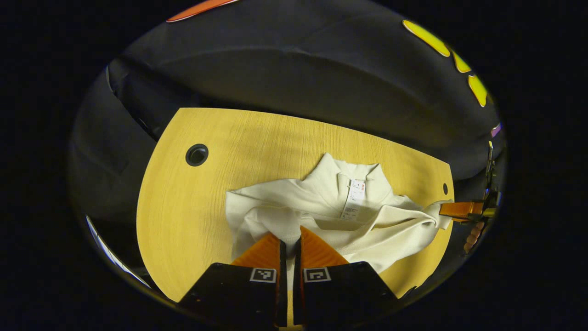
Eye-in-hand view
**distance from camera to the surface at [310, 131]?**
The camera is 31.2 centimetres from the surface at [310, 131].

